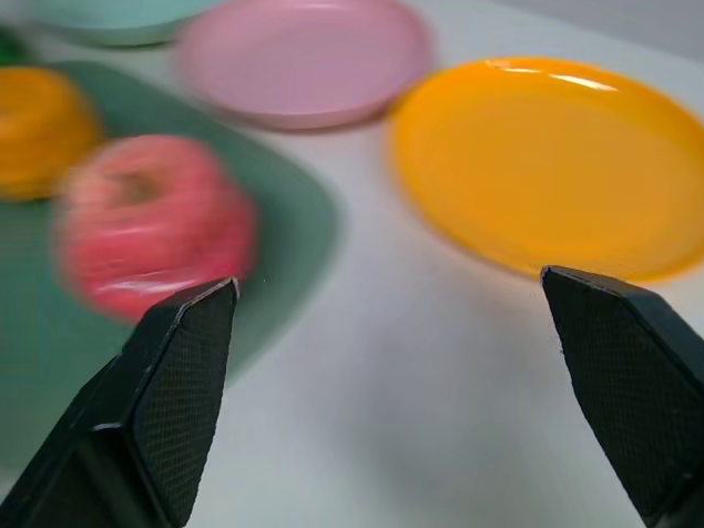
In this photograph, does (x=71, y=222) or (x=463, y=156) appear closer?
(x=71, y=222)

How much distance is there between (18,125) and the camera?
215mm

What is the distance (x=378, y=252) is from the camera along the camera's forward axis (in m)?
0.239

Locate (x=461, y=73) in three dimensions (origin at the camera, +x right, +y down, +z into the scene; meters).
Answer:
(0.081, -0.141, 0.323)

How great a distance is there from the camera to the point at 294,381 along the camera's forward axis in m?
0.193

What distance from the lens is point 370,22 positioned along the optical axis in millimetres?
371

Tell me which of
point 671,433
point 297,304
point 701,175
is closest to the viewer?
point 671,433

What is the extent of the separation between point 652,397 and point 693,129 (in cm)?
30.1

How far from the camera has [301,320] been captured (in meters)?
0.212

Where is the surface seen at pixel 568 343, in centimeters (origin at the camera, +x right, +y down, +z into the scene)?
(4.5, 1.6, 9.0)

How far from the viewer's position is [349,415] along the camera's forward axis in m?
0.185

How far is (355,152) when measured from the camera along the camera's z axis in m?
0.288

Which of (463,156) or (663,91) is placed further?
(663,91)

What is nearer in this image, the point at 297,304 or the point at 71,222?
the point at 71,222

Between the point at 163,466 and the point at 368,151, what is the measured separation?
251 mm

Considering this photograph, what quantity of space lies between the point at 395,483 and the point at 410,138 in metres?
0.205

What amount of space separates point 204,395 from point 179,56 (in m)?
0.343

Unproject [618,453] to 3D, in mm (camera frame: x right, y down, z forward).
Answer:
(45, 32, 74)

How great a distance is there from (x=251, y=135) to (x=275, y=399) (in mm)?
186

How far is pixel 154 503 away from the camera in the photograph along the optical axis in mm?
61

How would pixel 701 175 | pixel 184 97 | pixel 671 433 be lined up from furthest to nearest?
1. pixel 184 97
2. pixel 701 175
3. pixel 671 433

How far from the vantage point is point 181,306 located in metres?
0.074

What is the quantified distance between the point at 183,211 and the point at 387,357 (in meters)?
0.108
